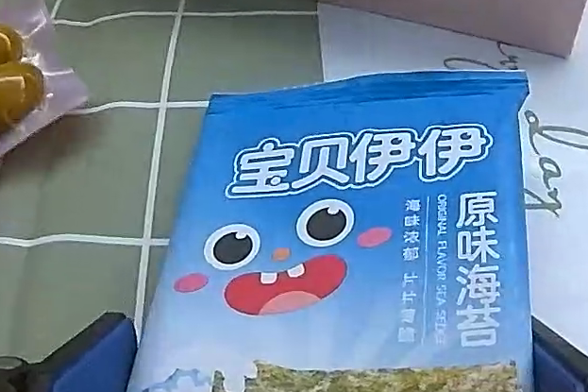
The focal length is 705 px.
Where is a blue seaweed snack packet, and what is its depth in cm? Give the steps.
Pixel: (353, 277)
Opposite edges: (156, 286), (529, 306)
Apparent size = √((529 - 156)² + (306 - 286)²) = 374 px
Physical size ≈ 7.4 cm
Depth = focal length × physical size / apparent size = 705 × 7.4 / 374 = 13.9 cm
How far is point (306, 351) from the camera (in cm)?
12.7
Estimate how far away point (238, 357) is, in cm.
12.8
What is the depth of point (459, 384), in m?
0.12
